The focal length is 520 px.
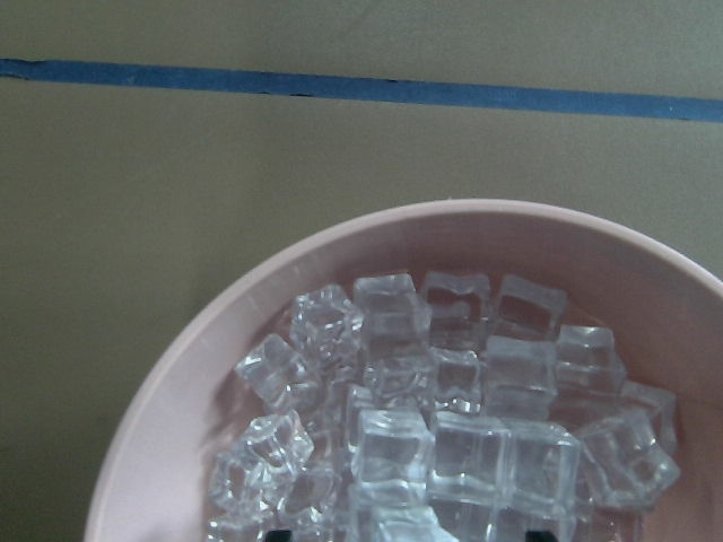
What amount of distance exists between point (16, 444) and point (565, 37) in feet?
0.997

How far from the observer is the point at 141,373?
0.230m

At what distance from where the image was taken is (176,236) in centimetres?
23.2

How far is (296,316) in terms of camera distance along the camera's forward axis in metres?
0.174

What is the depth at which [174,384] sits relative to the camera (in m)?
0.142

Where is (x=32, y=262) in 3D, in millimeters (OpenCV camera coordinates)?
(-147, -3, 232)

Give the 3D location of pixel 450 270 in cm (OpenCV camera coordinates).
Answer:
(3.1, 0.0, 18.4)

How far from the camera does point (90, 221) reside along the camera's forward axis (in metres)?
0.233

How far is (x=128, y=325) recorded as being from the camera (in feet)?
0.758

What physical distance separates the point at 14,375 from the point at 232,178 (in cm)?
13.0

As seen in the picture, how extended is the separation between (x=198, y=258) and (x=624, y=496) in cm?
19.0

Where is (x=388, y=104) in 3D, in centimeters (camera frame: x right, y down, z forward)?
(1.1, -7.4, 23.3)

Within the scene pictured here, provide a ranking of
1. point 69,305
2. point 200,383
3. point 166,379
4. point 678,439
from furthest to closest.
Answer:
1. point 69,305
2. point 678,439
3. point 200,383
4. point 166,379

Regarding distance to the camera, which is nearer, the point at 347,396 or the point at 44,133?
the point at 347,396

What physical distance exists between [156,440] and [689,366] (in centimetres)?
16.3

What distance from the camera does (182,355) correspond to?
0.136m

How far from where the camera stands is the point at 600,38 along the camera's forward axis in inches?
9.19

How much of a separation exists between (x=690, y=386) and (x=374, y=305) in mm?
106

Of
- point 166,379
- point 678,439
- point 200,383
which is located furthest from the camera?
point 678,439

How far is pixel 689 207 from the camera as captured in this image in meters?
0.231

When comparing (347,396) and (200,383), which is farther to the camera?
(347,396)

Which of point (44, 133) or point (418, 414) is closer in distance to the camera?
point (418, 414)

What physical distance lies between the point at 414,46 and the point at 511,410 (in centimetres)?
16.0
